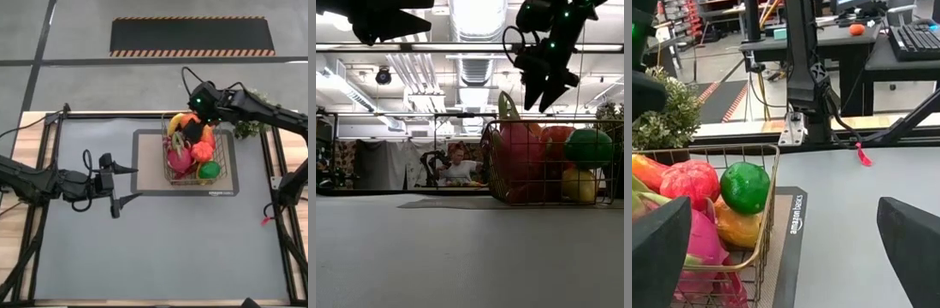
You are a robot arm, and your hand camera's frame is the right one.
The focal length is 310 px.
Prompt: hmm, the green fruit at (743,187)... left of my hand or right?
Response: left

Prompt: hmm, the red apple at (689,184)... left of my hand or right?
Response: left

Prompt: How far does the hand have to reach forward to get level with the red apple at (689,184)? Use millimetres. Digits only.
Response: 235

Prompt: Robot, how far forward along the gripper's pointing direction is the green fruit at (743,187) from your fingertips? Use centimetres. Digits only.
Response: 25.3

